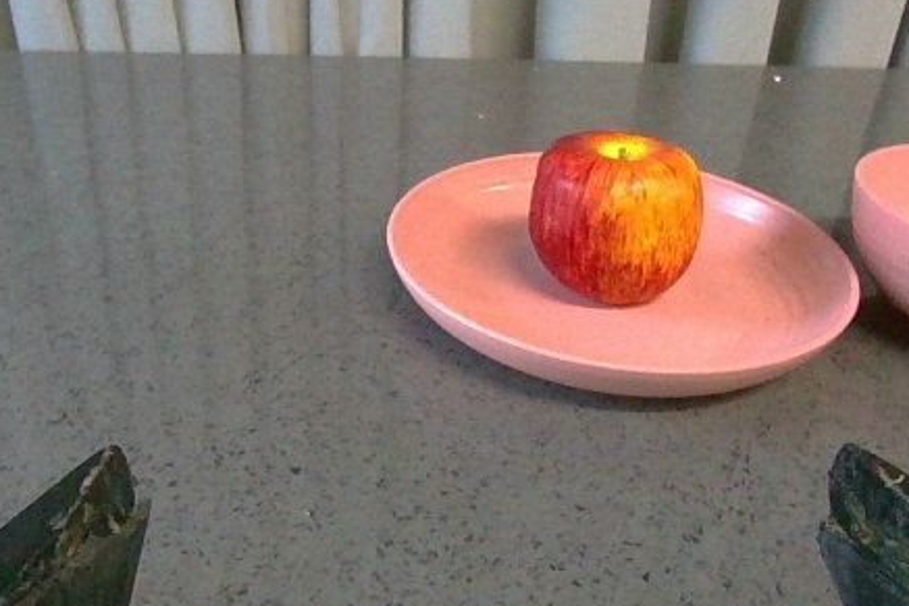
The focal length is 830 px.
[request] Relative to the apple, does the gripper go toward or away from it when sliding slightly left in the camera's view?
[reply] away from
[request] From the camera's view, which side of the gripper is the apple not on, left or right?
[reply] left
